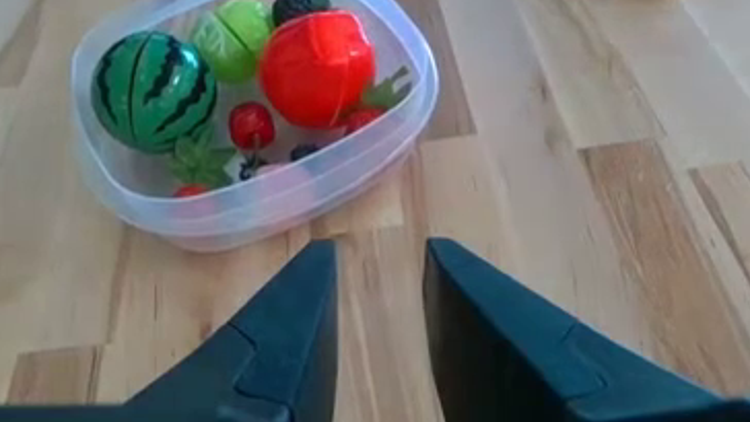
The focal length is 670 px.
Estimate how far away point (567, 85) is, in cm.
34.7
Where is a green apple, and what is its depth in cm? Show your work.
Position in the image: (235, 38)
Edges: (196, 27), (260, 48)
Size in the image = √((260 − 196)² + (48 − 27)²) = 67 px
Physical size ≈ 3.5 cm
Distance = focal length × physical size ÷ size in the image = 670 × 3.5 ÷ 67 = 35.0 cm
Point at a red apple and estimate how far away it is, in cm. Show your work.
Position in the image: (318, 64)
Edges: (275, 107), (359, 23)
Size in the image = √((359 − 275)² + (107 − 23)²) = 119 px
Physical size ≈ 5.6 cm
Distance = focal length × physical size ÷ size in the image = 670 × 5.6 ÷ 119 = 31.5 cm
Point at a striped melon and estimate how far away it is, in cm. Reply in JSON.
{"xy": [155, 85], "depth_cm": 30.3}
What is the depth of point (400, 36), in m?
0.324
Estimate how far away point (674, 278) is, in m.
0.264
